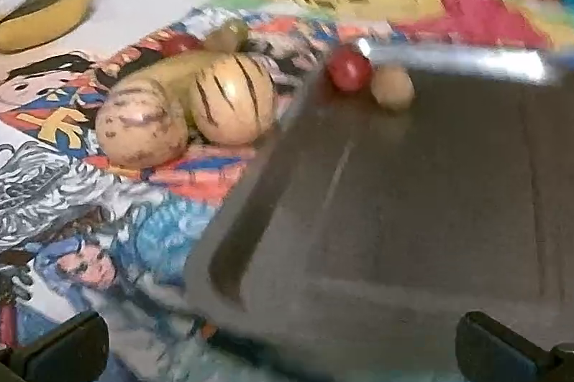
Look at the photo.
Please say whether the small tan fruit seen at x=392, y=85 is too wide for gripper fingers that open to 0.04 meters. Yes or no?
Answer:
no
The banana stays where it is. Does the metal tray seen at x=456, y=210 need to be moved left or right to reach it?
Answer:
left
the spot where the banana seen at x=43, y=19 is: what camera-relative move (left/right, up/down, forward/back) gets the red fruit seen at x=347, y=70 there? (in metres)
Answer:
0.271 meters left, 0.078 meters up, 0.093 meters forward
Thinking about the banana, would the metal tray seen at x=456, y=210 need to go farther away from the camera or closer to the camera to end up in the same spot?
Answer:
farther
Can you tell me if the small tan fruit seen at x=392, y=85 is right or left of the banana in this shot?
Answer:
right
